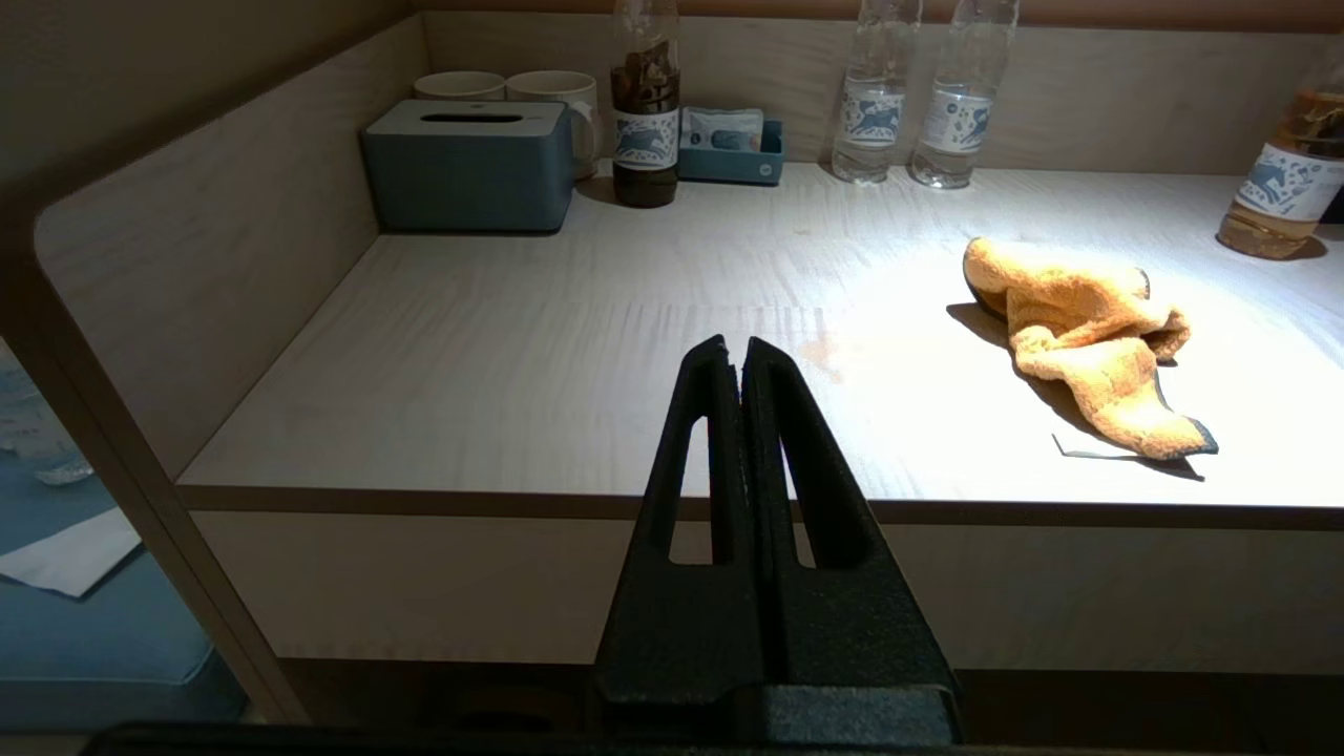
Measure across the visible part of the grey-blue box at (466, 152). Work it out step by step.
Real size ≈ 11.8 cm
Edge pixels: (466, 102), (466, 230)
Apparent size = 230 − 102 = 128 px
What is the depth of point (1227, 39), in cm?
70.7
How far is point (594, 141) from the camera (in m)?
0.68
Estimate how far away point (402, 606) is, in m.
0.43
